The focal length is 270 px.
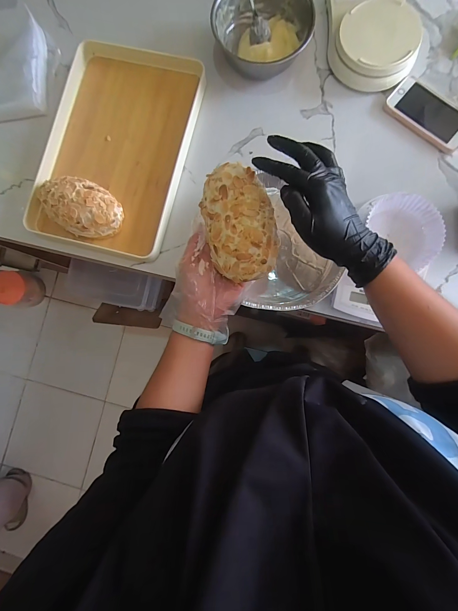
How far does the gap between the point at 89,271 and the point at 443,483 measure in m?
0.981

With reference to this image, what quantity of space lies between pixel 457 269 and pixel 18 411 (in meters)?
1.710

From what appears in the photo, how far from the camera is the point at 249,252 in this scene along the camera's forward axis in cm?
31.6

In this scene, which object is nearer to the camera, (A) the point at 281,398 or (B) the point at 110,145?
(A) the point at 281,398

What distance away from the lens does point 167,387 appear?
13.53 inches

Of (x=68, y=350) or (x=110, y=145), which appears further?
(x=68, y=350)

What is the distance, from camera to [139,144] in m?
0.479

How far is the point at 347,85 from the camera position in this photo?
1.498 ft

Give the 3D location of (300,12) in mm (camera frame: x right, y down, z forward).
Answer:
(116, -476, 443)

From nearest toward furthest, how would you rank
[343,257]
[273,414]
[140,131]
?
[273,414] → [343,257] → [140,131]

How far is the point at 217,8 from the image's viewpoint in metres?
0.430

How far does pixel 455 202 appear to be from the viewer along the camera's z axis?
0.435 meters

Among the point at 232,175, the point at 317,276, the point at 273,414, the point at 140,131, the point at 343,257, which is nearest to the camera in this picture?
the point at 273,414

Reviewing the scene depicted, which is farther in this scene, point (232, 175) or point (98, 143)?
point (98, 143)

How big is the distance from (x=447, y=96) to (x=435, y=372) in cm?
47.1

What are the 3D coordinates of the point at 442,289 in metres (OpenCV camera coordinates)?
(0.336, -0.025, 0.428)

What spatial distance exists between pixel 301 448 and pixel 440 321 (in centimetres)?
18.8

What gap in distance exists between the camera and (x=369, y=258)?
0.270m

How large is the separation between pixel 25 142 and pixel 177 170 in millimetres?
283

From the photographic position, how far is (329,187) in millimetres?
270

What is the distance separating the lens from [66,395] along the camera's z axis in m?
1.322

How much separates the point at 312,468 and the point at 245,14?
2.182 feet

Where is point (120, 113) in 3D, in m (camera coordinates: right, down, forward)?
(-0.192, -0.338, 0.480)
